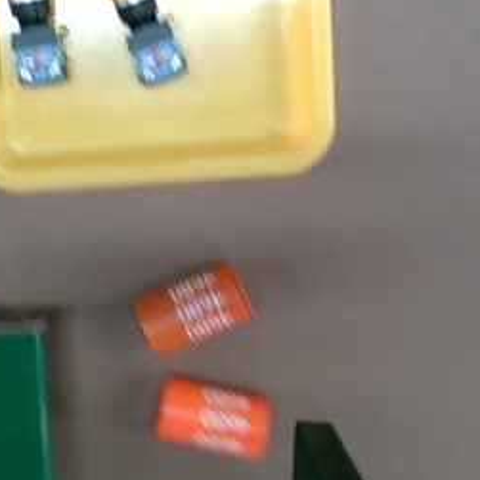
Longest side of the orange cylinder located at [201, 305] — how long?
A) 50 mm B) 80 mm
B
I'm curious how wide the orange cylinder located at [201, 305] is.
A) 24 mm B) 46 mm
B
